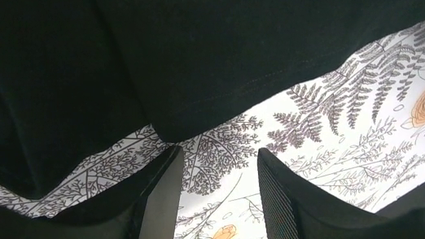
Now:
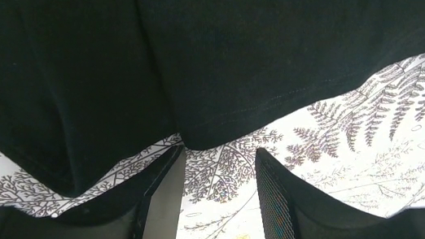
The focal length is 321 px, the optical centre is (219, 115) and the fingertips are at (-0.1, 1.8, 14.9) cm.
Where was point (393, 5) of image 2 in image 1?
out of view
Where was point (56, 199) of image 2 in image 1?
[24, 202]
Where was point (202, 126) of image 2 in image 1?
[176, 115]
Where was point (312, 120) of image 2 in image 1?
[292, 104]
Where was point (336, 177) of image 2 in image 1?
[321, 162]
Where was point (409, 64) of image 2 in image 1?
[389, 42]
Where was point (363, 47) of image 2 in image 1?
[340, 24]
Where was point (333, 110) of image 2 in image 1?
[313, 93]
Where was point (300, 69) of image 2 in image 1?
[275, 50]
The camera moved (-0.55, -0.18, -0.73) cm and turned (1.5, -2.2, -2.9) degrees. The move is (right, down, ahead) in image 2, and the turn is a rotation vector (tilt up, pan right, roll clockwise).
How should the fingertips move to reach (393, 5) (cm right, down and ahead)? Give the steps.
Match in image 1: out of view, so can't triangulate
Estimated depth: about 13.1 cm
Right of the camera = (x - centre x) * depth / focal length = (393 - 219) * 13.1 / 321 = 7.1 cm
Down from the camera = (y - centre y) * depth / focal length = (5 - 115) * 13.1 / 321 = -4.5 cm
Offset = (right, down, depth) - fingertips = (7.1, -4.5, 13.1) - (-0.1, 1.8, 14.9) = (7.2, -6.3, -1.8) cm
Between the fingers? no
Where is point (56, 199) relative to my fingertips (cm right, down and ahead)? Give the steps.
Match in image 1: (24, 202)
Lens distortion: small
Corrected for the turn = (24, 202) rotated by (-1.5, 2.2, 2.9) degrees = (35, 199)
Shift in x = 35 - 56 = -21 px
Pixels from centre = 35 - 219 = -184 px
Depth = (focal length * move right - pixels from centre * move ahead) / shift = (321 * (-0.55) - (-184) * (-0.73)) / (-21) = (-176.55 - 134.32) / (-21) = -310.87 / (-21) = 14.8 cm
Right of the camera = (x - centre x) * depth / focal length = (56 - 219) * 14.8 / 321 = -7.5 cm
Down from the camera = (y - centre y) * depth / focal length = (199 - 115) * 14.8 / 321 = 3.9 cm
Offset = (right, down, depth) - fingertips = (-7.5, 3.9, 14.8) - (-0.1, 1.8, 14.9) = (-7.4, 2.1, -0.1) cm
Between the fingers? no
